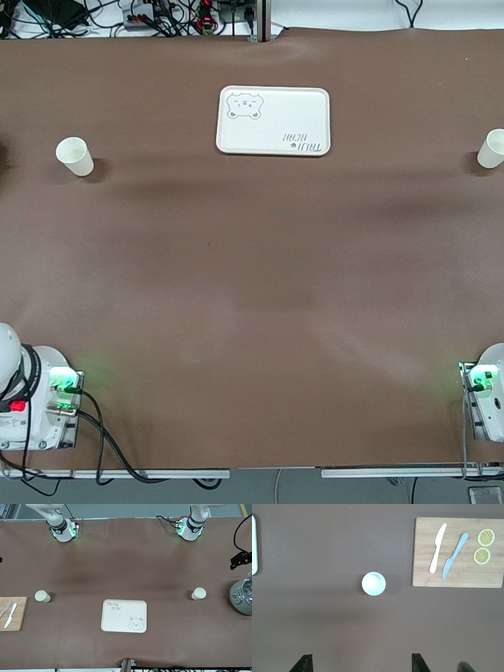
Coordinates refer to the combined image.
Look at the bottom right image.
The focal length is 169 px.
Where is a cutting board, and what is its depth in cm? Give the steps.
Location: (468, 573)
Endpoints: (461, 587), (462, 518)
Apparent size = √((462 - 461)² + (587 - 518)²) = 69 px
Actual size ≈ 24.0 cm
Depth = focal length × actual size / apparent size = 169 × 24.0 / 69 = 58.8 cm
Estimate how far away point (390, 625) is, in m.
0.650
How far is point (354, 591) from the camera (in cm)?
62.7
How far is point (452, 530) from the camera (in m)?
0.584
